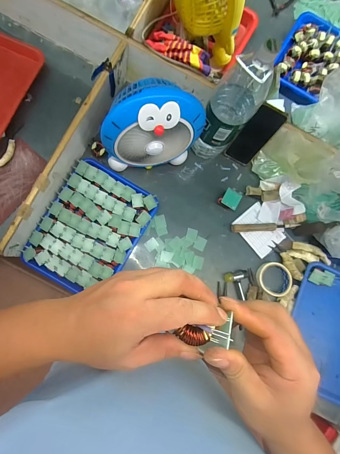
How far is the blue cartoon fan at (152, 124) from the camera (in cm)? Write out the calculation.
Edges: (101, 124), (205, 124)
Real size ≈ 24.6 cm
Size in pixels = 205 - 101 = 104 px
Focal length ≈ 250 px
Depth = focal length · real size / size in pixels = 250 · 24.6 / 104 = 59.1 cm
